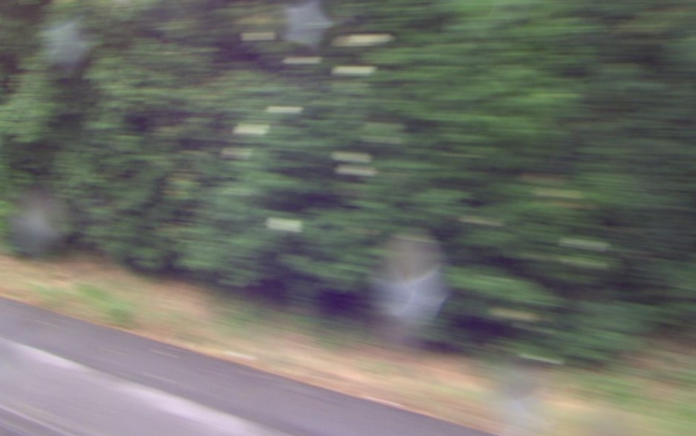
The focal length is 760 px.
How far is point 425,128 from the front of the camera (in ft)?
21.3

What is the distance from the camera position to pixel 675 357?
6827 millimetres

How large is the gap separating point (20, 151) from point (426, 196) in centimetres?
602

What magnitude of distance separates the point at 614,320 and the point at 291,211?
2991mm

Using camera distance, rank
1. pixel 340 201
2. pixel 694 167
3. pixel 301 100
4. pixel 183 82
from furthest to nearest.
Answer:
pixel 183 82
pixel 340 201
pixel 301 100
pixel 694 167

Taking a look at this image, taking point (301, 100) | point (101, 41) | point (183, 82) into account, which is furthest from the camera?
point (101, 41)

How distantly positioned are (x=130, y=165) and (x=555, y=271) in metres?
5.20

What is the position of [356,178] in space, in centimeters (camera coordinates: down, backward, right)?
(-33, -671, 7)

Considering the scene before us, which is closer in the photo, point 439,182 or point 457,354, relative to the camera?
point 439,182

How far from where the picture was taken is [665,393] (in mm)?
6449

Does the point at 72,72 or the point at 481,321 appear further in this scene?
the point at 72,72

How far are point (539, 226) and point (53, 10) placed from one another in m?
5.86

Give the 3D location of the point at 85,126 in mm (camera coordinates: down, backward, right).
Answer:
(-1093, -9160, -3264)

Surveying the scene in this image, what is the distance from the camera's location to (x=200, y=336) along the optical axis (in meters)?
7.55

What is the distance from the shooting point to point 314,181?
702 centimetres

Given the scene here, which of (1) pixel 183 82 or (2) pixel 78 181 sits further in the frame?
(2) pixel 78 181

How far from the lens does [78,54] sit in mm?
8838

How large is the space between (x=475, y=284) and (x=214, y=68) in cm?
346

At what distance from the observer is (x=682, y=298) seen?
694 centimetres

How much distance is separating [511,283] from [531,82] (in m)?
1.60

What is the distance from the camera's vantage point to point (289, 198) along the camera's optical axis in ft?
23.5

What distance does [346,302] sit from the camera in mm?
8200

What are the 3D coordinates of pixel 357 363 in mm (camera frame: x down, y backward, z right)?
(1300, -7089, 81)
